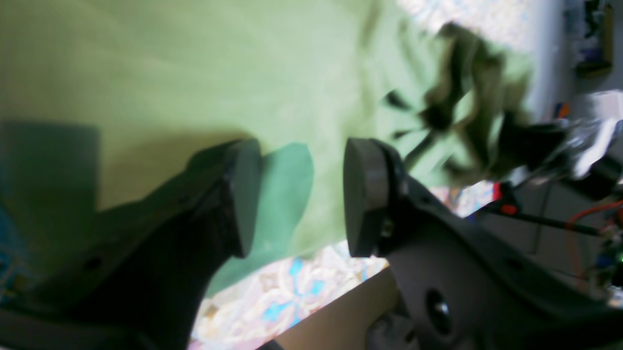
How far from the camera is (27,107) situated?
86 mm

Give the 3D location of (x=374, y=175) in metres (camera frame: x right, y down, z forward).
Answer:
(0.019, 0.000, 0.085)

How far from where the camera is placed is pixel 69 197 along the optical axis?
0.315 ft

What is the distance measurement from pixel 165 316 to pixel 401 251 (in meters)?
0.069

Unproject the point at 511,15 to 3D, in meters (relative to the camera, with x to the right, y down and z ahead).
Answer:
(0.335, -0.269, 0.461)

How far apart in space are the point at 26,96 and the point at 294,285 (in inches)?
6.86

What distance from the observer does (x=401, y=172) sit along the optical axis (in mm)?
86

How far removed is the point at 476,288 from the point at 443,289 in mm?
12

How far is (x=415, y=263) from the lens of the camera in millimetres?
82

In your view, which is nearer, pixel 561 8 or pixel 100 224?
pixel 100 224

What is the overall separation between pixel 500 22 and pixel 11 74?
1.838 ft

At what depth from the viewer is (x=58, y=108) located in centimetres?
9.1

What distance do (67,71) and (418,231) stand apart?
0.123 meters

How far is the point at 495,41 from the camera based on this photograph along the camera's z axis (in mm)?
435

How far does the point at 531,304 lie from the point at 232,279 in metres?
0.147

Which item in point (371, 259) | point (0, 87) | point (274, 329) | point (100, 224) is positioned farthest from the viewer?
point (371, 259)

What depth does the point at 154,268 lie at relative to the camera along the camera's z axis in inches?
2.64

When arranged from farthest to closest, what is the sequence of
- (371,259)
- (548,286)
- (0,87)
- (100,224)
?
1. (371,259)
2. (100,224)
3. (0,87)
4. (548,286)

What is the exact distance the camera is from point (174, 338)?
0.242 ft

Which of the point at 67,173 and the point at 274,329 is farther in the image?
the point at 274,329

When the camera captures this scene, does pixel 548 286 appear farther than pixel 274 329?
No

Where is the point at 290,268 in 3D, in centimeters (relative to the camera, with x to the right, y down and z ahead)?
(-1.5, 6.6, 19.8)

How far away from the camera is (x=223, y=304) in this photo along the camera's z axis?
0.162 metres
